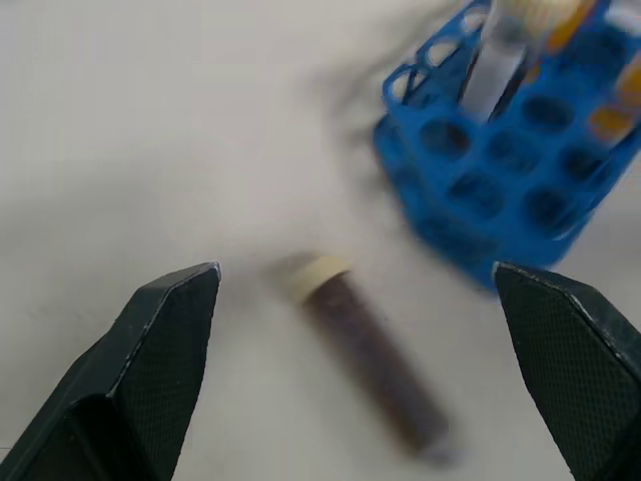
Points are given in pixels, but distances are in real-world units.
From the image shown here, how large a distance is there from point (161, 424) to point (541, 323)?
7.5 cm

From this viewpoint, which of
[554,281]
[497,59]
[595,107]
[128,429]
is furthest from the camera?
[595,107]

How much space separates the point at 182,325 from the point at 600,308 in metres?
0.077

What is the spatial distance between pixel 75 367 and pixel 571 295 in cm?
8.6

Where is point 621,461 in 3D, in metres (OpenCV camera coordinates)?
(0.046, 0.034, 0.061)

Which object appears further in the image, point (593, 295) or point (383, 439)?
point (383, 439)

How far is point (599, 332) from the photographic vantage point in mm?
64

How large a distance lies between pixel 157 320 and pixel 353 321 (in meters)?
0.140

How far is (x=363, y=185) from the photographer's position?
0.246 meters

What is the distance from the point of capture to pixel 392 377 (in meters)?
0.189

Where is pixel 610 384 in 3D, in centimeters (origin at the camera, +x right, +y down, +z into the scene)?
(4.5, 2.2, 6.1)

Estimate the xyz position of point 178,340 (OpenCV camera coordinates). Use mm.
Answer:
(-28, 19, 75)

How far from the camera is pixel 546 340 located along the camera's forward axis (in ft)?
0.257

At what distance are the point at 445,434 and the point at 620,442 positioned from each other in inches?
5.32

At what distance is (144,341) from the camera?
6.4 centimetres

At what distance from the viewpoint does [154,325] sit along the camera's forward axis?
6.7cm

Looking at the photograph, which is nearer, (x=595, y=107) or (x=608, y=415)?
(x=608, y=415)

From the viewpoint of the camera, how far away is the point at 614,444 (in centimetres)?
6.1

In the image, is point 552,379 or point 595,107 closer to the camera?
point 552,379

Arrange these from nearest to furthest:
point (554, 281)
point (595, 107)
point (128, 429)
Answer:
point (128, 429), point (554, 281), point (595, 107)

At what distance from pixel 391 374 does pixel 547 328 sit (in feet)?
0.399

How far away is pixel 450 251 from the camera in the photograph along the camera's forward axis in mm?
208

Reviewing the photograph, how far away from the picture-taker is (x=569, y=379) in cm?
7.1
